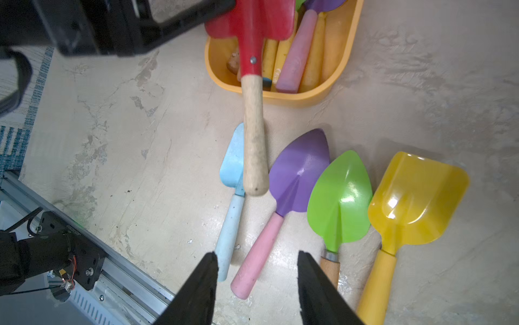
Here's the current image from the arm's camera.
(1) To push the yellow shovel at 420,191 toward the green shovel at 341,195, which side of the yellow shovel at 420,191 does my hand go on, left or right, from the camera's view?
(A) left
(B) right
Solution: B
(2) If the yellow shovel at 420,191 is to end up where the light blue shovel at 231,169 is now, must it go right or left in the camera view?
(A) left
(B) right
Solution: A
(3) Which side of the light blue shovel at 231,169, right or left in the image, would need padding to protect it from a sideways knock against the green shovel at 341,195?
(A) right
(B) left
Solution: A
